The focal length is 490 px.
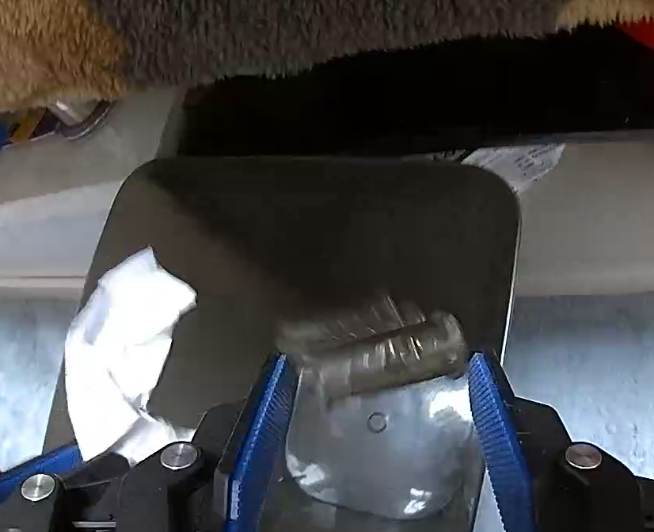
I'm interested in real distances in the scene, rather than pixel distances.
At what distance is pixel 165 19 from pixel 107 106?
19.9 centimetres

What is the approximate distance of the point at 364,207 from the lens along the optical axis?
7.24 inches

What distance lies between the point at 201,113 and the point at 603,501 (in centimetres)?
24.7

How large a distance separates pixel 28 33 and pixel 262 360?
13.6 centimetres

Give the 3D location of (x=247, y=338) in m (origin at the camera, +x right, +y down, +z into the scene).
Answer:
(-0.030, 0.027, 0.182)

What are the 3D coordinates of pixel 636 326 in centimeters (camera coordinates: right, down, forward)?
(24.6, 5.1, 33.2)

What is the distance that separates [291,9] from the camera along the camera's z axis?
0.10 metres

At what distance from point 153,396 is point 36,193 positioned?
18.5 centimetres

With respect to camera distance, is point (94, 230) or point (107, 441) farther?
point (94, 230)

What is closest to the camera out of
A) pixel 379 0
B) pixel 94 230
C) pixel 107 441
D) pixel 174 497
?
pixel 174 497

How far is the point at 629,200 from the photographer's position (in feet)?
0.92

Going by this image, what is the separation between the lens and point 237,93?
242 mm

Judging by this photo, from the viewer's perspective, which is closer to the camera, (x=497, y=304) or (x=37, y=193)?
(x=497, y=304)

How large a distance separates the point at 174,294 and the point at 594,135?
0.620 feet

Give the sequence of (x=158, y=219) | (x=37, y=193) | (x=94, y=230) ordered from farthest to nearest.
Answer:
(x=94, y=230) → (x=37, y=193) → (x=158, y=219)

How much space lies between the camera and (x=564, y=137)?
18.5cm

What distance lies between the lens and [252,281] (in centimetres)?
19.0

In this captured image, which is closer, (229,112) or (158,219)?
(158,219)

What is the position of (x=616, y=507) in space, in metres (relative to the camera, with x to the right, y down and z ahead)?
(0.043, 0.038, 0.058)

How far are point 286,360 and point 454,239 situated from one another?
0.08 meters

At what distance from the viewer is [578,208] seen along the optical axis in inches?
11.57

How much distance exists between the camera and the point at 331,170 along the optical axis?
0.19 meters

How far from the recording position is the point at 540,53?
19.2cm
